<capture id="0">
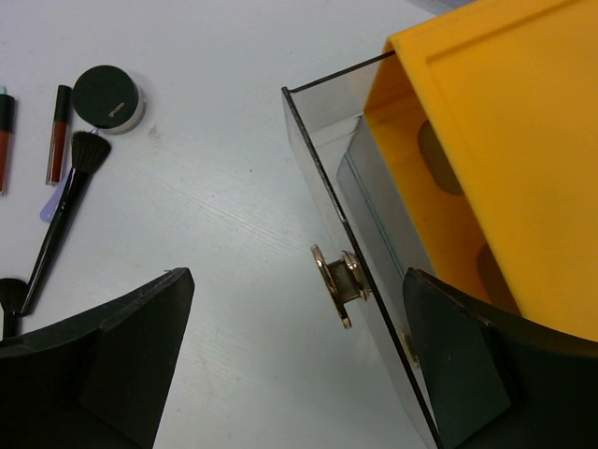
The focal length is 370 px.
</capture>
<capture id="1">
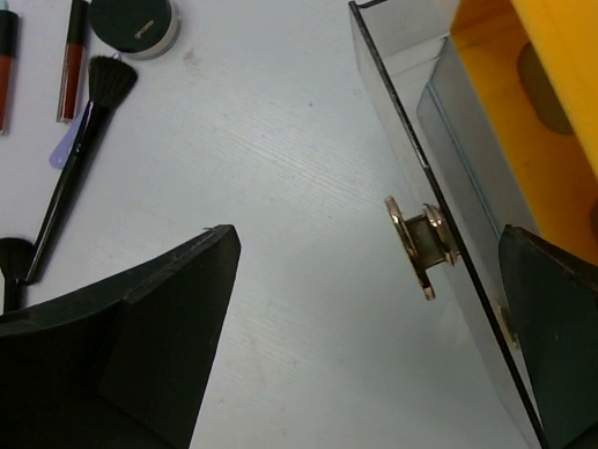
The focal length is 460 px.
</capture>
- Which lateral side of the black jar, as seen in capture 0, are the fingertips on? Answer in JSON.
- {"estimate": "right"}
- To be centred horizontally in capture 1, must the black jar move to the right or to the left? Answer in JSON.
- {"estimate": "right"}
